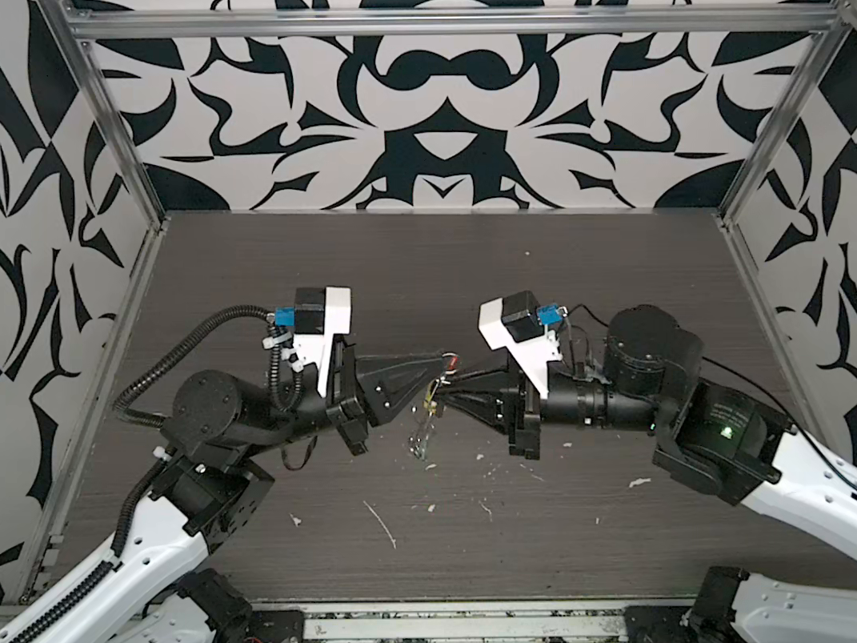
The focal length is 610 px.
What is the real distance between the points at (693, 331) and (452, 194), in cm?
82.9
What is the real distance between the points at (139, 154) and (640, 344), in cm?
103.3
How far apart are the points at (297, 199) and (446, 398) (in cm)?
78.8
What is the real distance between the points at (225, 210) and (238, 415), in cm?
87.3
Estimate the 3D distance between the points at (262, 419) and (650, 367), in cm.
31.7
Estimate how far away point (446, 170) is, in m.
1.18
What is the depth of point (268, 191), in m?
1.24
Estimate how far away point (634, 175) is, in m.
1.21
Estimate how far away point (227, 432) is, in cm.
47.3
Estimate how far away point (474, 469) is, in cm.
89.9
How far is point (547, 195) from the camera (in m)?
1.26
